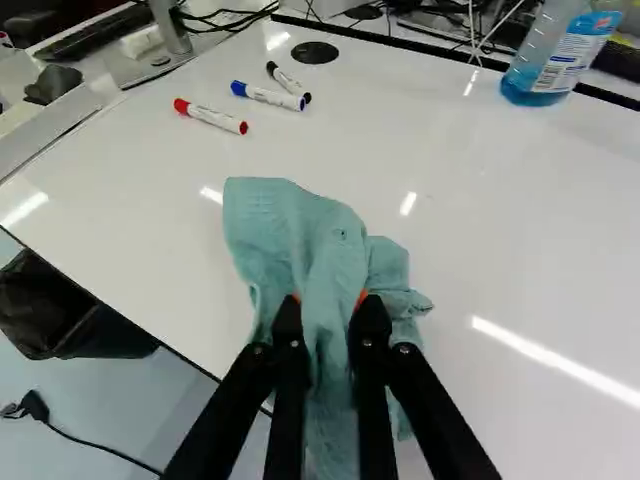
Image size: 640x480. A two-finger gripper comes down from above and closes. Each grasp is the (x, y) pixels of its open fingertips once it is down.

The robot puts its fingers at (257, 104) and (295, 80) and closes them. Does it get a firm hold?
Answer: Yes

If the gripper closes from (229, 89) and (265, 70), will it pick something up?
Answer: No

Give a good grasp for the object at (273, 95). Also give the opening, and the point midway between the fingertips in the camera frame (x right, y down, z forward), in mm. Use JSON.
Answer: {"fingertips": [[222, 97], [261, 86]], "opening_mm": 64, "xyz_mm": [-134, -243, 367]}

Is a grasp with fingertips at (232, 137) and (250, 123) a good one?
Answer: No

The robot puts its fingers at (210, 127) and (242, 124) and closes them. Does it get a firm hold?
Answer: No

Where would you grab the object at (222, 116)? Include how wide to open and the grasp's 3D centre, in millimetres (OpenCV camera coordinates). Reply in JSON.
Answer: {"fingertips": [[195, 130], [225, 110]], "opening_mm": 56, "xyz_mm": [-164, -179, 330]}

